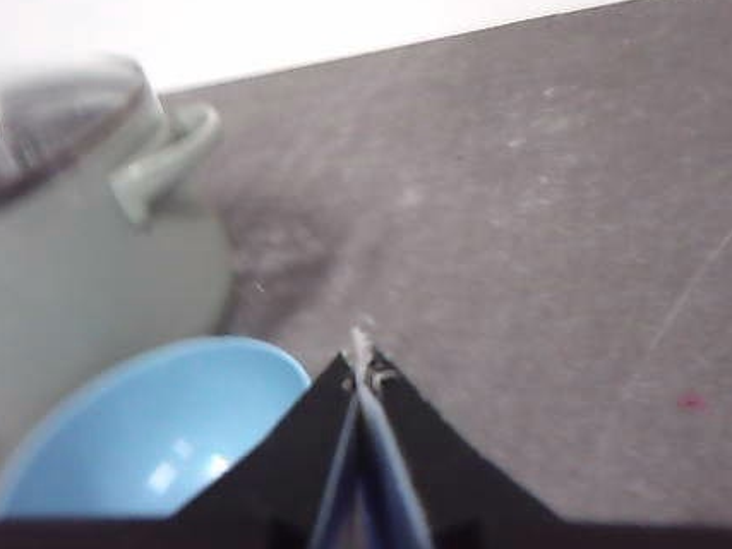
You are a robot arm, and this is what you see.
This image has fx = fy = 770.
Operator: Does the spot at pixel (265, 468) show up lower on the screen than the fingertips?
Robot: Yes.
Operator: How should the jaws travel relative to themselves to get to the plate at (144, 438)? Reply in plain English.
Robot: 3.6 inches left, 5.1 inches down and 6.1 inches forward in the hand's frame.
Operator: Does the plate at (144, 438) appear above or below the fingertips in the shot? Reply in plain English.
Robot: The plate at (144, 438) appears below the fingertips in the shot.
